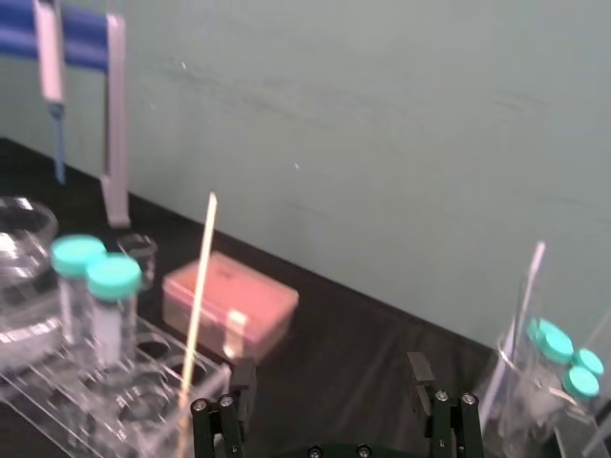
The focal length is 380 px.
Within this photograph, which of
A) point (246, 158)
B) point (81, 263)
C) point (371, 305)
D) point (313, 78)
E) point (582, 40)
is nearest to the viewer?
point (81, 263)

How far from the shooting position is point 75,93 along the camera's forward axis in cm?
100.0

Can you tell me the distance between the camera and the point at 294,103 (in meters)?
0.775

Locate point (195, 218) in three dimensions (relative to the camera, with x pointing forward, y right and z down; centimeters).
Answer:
(98.6, -29.9, -4.5)

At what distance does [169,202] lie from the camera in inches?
39.42

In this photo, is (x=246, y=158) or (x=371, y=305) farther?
(x=246, y=158)

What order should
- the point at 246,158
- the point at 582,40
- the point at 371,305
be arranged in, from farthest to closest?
the point at 246,158 > the point at 582,40 > the point at 371,305

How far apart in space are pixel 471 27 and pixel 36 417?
29.67 inches

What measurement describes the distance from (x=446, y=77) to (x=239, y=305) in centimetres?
54.2

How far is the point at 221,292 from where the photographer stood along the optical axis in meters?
0.384

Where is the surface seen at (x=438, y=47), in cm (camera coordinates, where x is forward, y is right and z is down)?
(64.2, 22.3, -32.4)

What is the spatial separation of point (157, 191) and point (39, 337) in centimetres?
77.1

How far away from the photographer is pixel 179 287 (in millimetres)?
368

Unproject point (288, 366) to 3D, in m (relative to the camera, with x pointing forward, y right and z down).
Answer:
(0.387, -0.021, 0.136)

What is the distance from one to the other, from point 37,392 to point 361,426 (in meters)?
0.270

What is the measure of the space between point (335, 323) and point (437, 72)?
48.0cm

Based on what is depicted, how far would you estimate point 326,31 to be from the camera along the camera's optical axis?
2.307ft

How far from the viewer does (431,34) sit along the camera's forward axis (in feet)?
2.100

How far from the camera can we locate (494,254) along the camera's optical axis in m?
0.720

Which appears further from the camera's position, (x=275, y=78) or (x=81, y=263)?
(x=275, y=78)

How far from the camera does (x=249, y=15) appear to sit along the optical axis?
748 millimetres

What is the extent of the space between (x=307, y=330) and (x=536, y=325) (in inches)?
9.23

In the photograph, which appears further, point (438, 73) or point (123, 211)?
point (438, 73)
